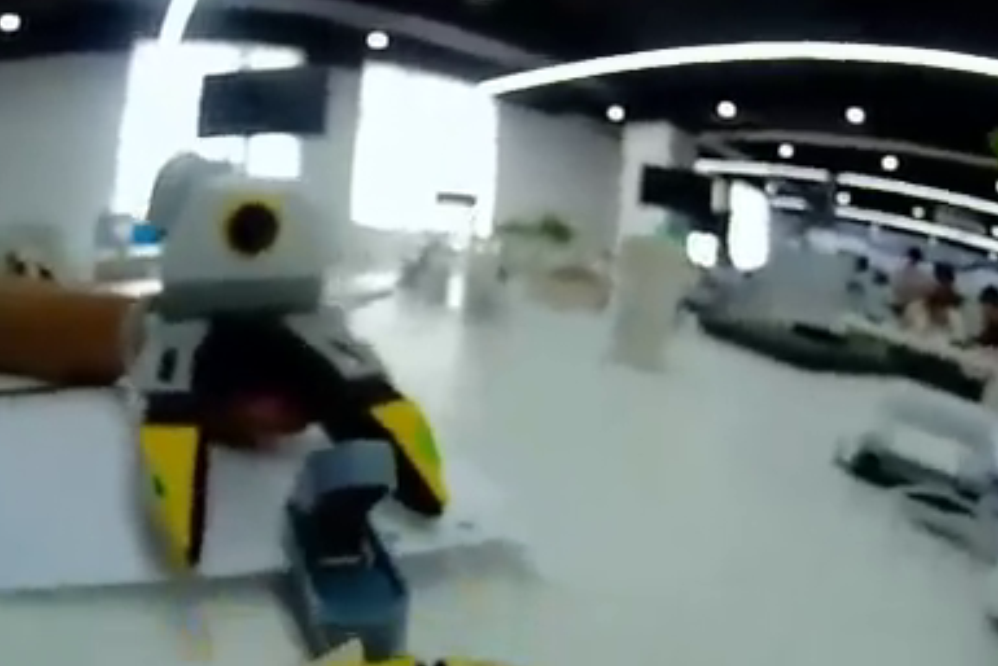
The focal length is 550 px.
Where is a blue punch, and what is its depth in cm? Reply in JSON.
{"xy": [346, 576], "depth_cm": 14.8}
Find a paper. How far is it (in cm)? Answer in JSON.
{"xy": [16, 493], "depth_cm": 20.1}
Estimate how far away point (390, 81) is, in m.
4.662
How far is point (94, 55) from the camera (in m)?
3.327
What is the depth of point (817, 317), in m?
1.127
